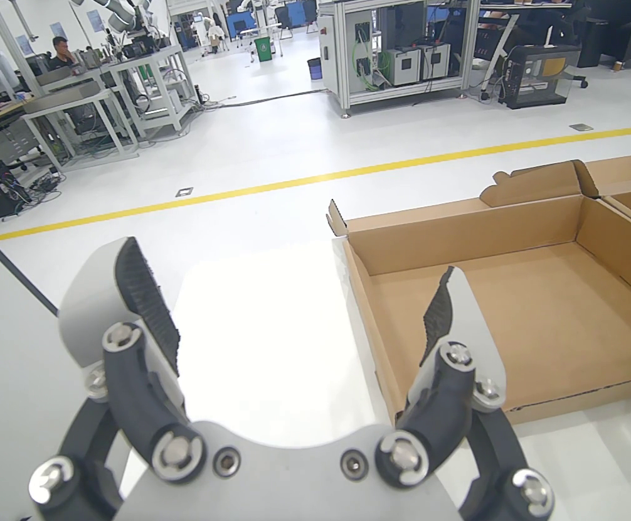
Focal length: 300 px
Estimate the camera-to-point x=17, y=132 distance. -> roughly 2.79m
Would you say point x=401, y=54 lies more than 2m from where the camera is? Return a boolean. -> true
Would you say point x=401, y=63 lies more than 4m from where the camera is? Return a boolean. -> false
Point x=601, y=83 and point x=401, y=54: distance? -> roughly 1.95m
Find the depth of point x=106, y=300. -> roughly 0.08m
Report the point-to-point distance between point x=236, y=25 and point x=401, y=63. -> roughly 4.59m
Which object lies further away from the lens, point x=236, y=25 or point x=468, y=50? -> point x=236, y=25
